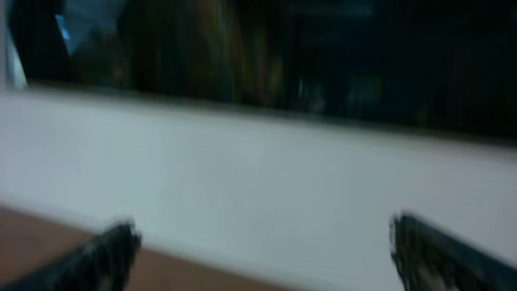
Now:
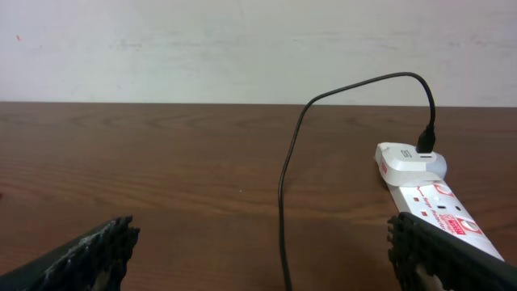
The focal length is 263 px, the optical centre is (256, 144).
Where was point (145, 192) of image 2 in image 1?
out of view
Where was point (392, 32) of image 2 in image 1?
hidden
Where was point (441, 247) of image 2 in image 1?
on the gripper
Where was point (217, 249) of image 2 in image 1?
out of view
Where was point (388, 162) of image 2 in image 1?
out of view
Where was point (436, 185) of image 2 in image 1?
out of view
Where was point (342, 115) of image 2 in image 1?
out of view
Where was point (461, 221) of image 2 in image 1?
out of view
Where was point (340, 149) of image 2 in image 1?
out of view
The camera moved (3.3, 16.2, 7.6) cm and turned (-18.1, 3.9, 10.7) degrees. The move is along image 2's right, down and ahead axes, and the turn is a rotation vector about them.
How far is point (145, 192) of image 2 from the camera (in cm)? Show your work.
In image 1: out of view, so can't triangulate
Depth: about 38.5 cm
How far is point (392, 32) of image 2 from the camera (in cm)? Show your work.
In image 1: hidden, so can't triangulate
Depth: about 51.6 cm
